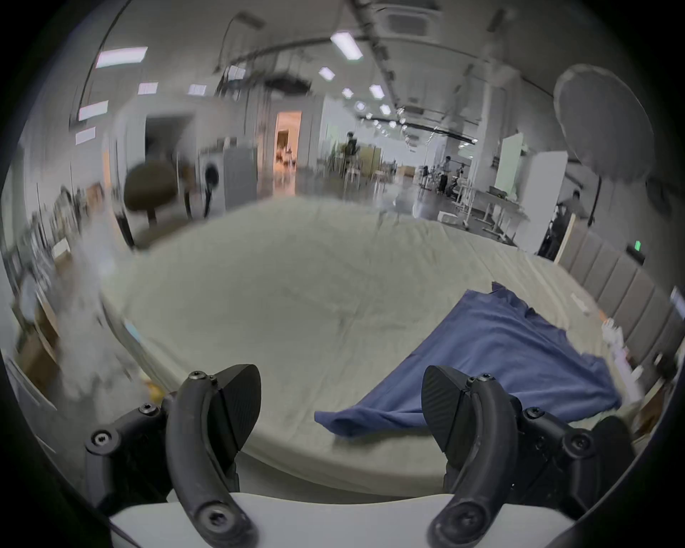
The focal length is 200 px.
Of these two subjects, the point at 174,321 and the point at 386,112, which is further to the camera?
the point at 386,112

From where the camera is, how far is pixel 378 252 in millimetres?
606

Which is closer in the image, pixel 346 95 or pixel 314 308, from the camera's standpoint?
pixel 314 308

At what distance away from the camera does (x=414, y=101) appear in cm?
544.1

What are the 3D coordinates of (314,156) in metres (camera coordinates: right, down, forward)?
(-0.983, -4.148, 6.338)

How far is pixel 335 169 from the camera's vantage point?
239.74 inches

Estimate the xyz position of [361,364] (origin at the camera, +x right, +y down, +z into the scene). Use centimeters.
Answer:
(2.7, 13.4, 28.4)

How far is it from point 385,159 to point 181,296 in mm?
7812

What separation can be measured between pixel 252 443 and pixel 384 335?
0.259 metres

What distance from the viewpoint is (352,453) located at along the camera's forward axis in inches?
6.82

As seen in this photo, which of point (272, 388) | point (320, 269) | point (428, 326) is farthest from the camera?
point (320, 269)

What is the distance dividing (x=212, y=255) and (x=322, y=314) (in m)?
0.380

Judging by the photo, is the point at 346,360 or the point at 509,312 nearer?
the point at 346,360

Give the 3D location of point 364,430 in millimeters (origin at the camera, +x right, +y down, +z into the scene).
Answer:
(26, 187, 196)

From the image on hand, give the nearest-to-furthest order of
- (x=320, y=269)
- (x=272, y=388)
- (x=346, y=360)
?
(x=272, y=388)
(x=346, y=360)
(x=320, y=269)

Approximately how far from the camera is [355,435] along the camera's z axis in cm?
19.3

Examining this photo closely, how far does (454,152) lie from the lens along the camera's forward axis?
5.715 meters

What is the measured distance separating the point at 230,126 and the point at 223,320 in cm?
823.7

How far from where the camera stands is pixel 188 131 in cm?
424.4

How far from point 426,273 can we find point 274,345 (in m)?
0.428

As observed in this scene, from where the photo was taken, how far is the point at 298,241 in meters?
0.613

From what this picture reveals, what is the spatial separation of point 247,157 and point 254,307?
254.0cm

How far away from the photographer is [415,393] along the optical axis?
24.0 cm
